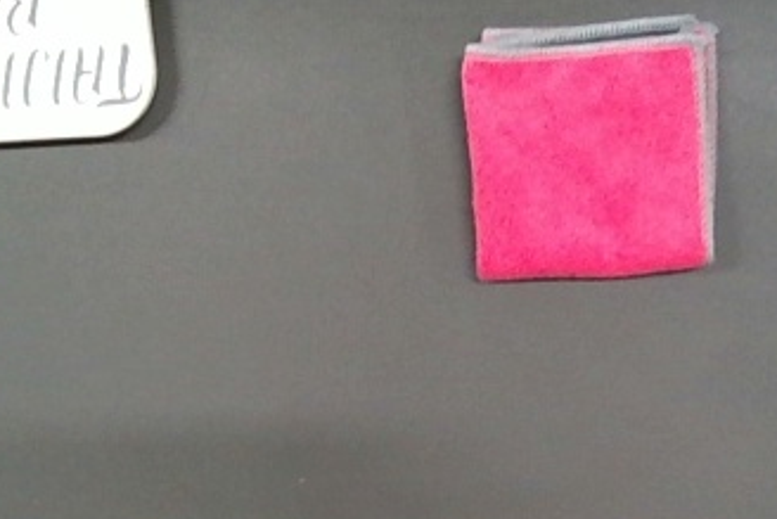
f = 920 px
(1) Which border of the image, left or right, is farther from the pink cloth at [591, 119]?
Solution: left
(2) Does the pink cloth at [591, 119] lie within pixel columns 0 to width / 2?
Solution: no
